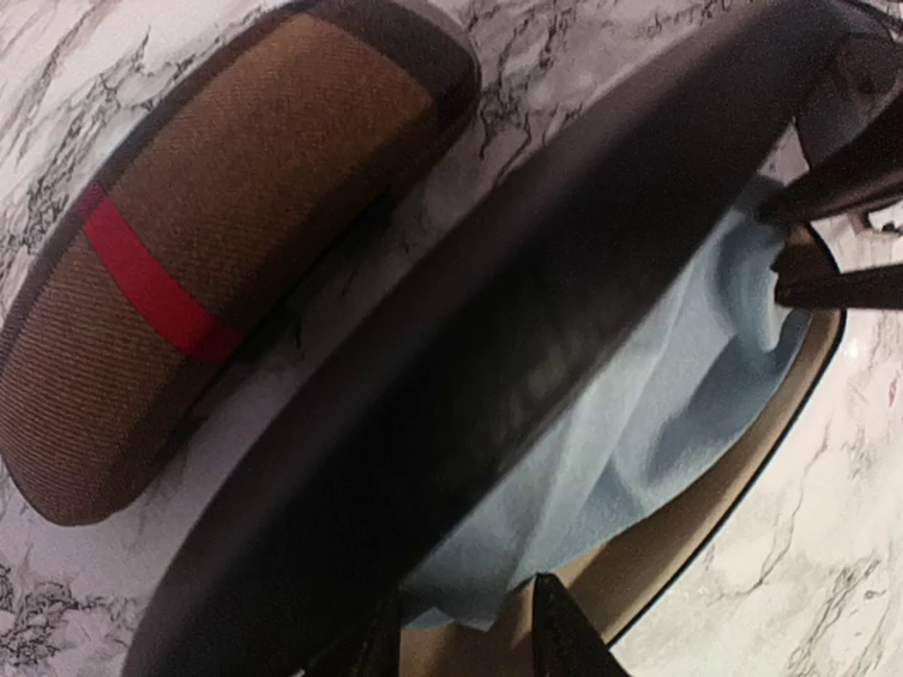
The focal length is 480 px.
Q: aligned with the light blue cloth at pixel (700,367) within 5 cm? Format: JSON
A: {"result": false}
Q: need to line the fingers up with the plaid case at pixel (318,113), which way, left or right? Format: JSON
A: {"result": "left"}
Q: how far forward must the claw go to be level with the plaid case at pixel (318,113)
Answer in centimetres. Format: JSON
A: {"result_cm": 2.9}
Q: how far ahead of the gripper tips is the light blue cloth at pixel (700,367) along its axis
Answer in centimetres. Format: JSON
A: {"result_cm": 3.0}
